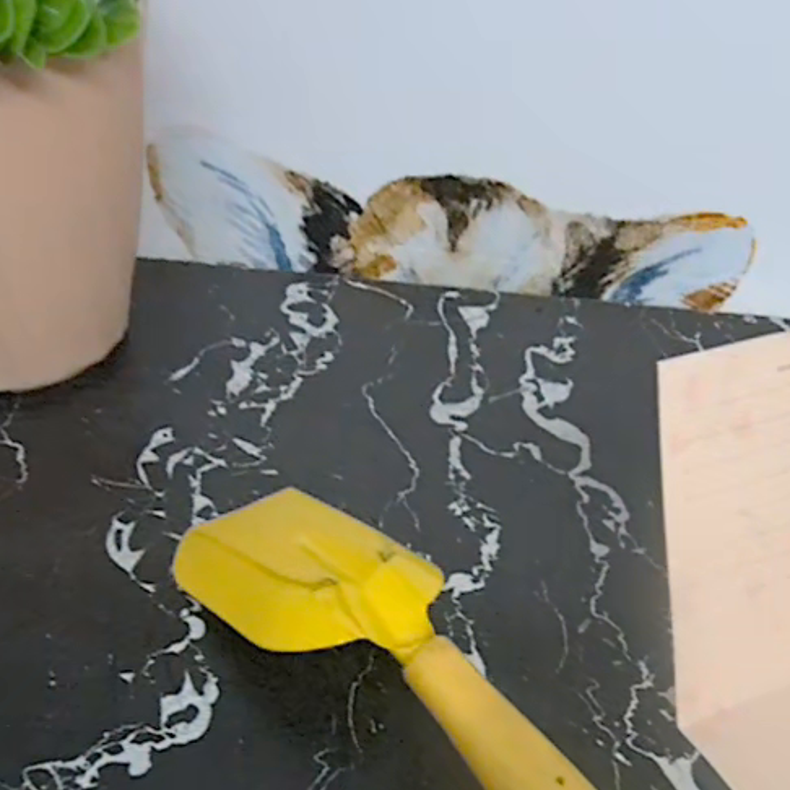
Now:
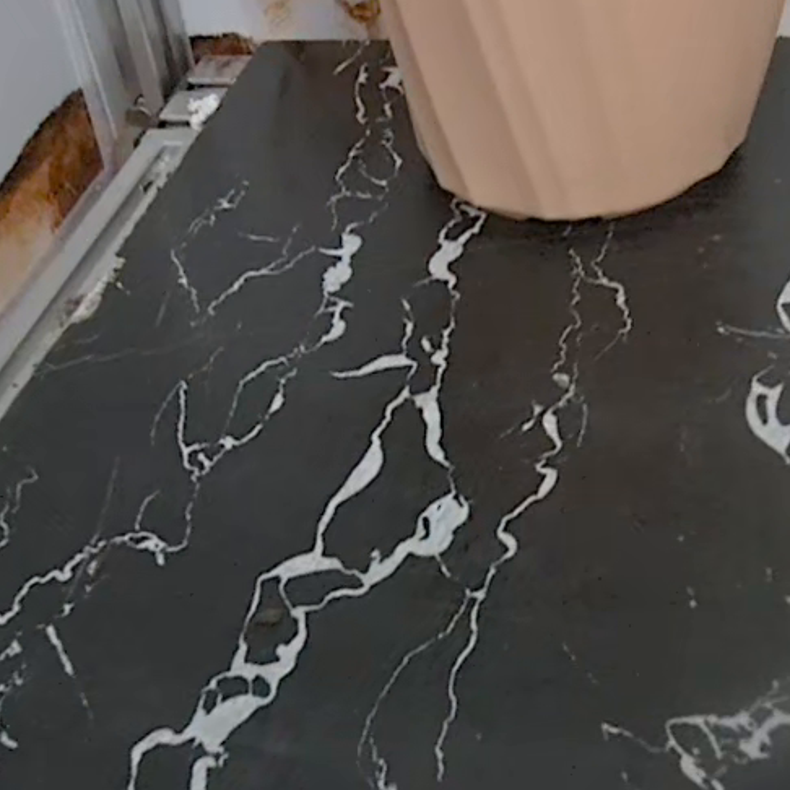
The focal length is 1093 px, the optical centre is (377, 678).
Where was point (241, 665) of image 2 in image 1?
out of view
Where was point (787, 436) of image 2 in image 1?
[134, 559]
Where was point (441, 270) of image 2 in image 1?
out of view
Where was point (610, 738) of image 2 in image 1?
out of view
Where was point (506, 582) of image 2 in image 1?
out of view
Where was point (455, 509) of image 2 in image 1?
out of view
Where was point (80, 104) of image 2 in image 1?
out of view
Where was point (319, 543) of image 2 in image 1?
out of view
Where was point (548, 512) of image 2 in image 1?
out of view
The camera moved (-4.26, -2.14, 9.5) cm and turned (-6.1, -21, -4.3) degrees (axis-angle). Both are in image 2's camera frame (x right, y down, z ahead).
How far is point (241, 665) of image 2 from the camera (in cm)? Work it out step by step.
In image 1: out of view, so can't triangulate
Depth ≈ 25.2 cm
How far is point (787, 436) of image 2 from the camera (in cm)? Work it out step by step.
In image 1: (134, 559)
Lens distortion: small, but non-square pixels can throw off triangulation
Depth ≈ 27.0 cm
